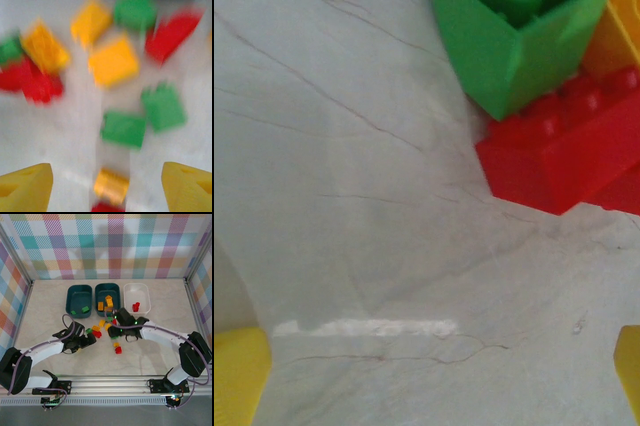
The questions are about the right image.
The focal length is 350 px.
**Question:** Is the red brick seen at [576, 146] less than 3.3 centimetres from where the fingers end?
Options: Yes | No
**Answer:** No

